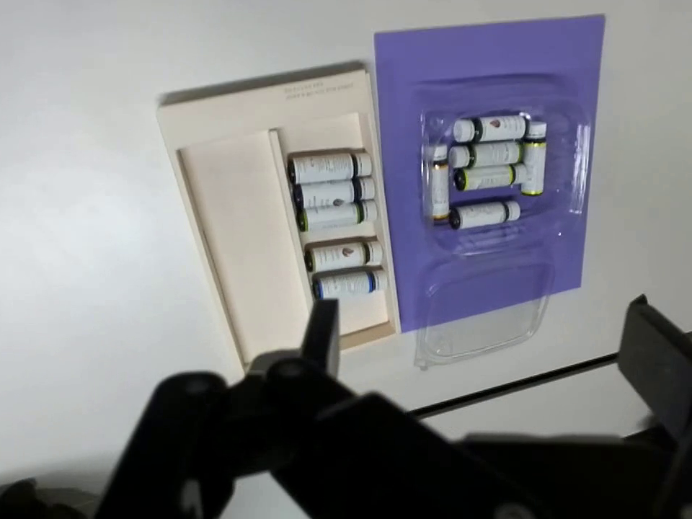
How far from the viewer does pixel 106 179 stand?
0.471 metres

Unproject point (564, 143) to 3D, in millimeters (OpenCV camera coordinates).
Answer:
(248, -131, 584)

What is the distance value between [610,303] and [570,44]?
0.350m

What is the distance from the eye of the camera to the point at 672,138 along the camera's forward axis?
628 mm

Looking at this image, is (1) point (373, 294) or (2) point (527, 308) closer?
(1) point (373, 294)

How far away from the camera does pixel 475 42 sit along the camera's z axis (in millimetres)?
515

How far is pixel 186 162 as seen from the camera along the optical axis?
0.478 meters

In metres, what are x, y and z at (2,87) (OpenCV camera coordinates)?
(-0.263, -0.132, 0.428)

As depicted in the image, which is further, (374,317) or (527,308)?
(527,308)

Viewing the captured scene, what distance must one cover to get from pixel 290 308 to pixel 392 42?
28.3 centimetres

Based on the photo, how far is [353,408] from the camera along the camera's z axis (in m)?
0.095

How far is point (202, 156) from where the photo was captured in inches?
18.88

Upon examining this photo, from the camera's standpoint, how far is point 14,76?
42.7 centimetres

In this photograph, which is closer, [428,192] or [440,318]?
[428,192]

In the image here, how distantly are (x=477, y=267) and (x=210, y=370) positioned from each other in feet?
1.046

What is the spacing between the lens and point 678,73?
0.595m

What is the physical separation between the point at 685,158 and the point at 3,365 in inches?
31.03

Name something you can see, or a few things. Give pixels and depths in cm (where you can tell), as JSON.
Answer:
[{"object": "clear container", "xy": [578, 172]}, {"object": "flat wooden-framed tray", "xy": [231, 223], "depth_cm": 51.0}, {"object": "purple sheet", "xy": [418, 62], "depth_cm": 50.7}]
